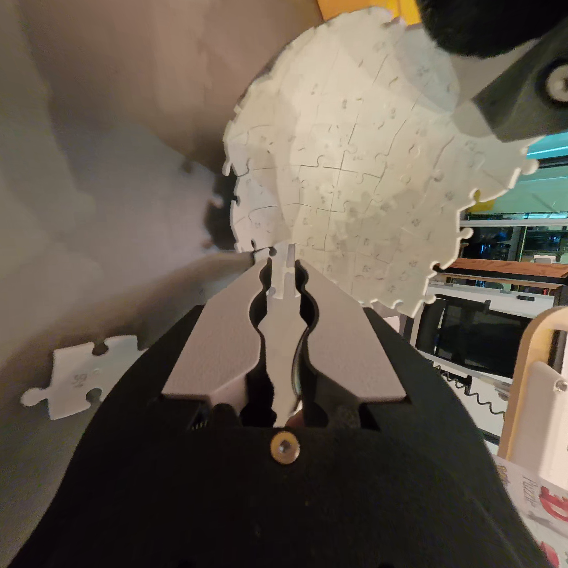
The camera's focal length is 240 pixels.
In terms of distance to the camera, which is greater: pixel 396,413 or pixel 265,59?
Between pixel 265,59 and pixel 396,413, the one that lies farther from the camera is pixel 265,59.

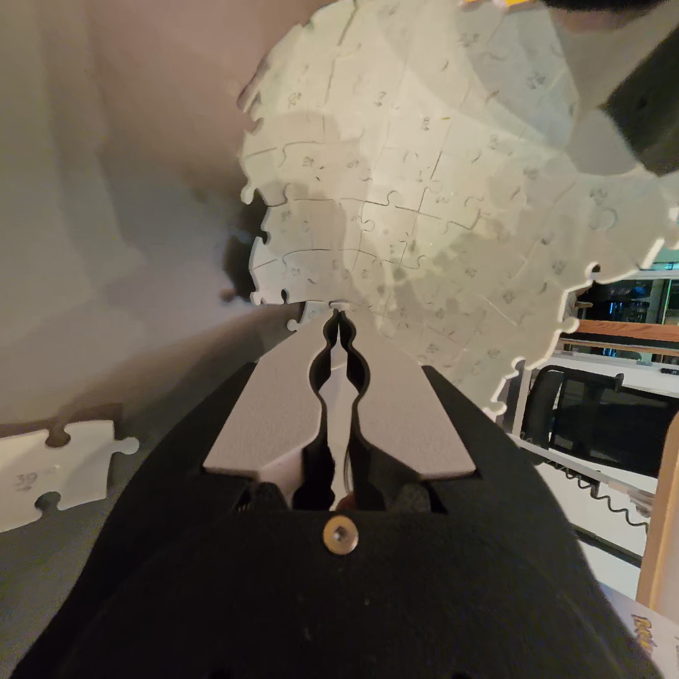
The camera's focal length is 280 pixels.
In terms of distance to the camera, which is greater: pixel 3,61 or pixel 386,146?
Between pixel 386,146 and pixel 3,61, the one that lies farther from the camera is pixel 386,146.

